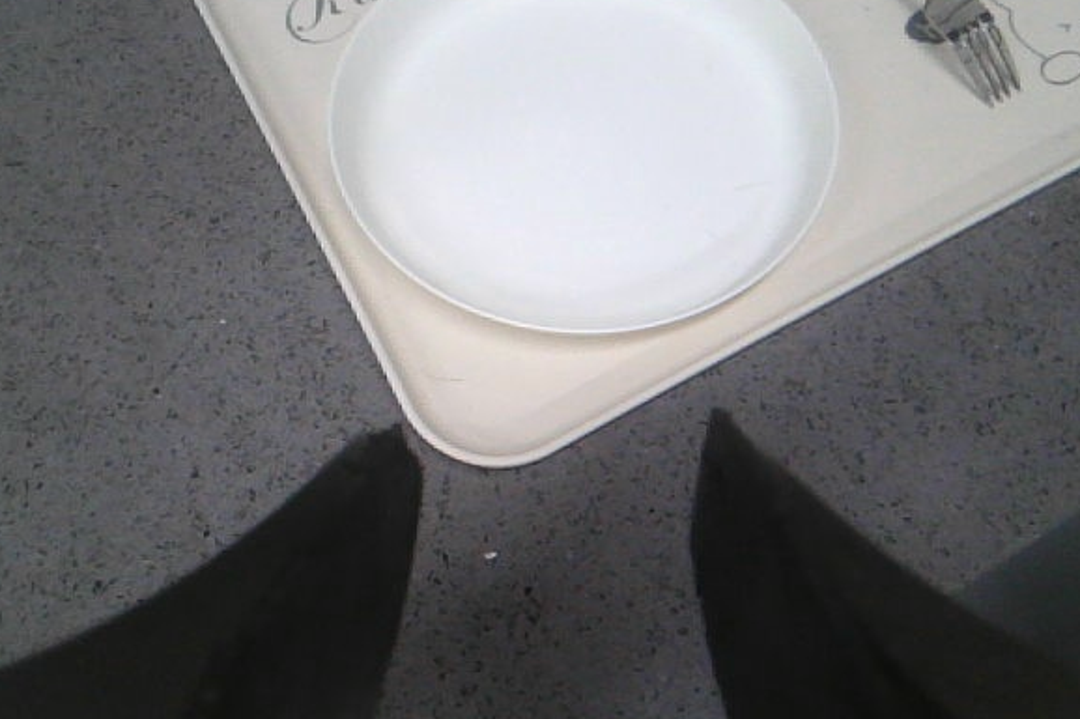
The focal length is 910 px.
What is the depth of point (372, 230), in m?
0.316
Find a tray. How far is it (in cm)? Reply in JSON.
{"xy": [931, 161], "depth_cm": 34.7}
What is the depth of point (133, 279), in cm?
32.5
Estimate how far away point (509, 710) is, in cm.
26.1
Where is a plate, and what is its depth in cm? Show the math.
Position in the image: (585, 111)
Opposite edges: (329, 127), (838, 127)
Size in the image = 838 - 329 = 509 px
True size: about 18.5 cm
Distance from the camera = focal length * true size / size in the image = 910 * 18.5 / 509 = 33.1 cm
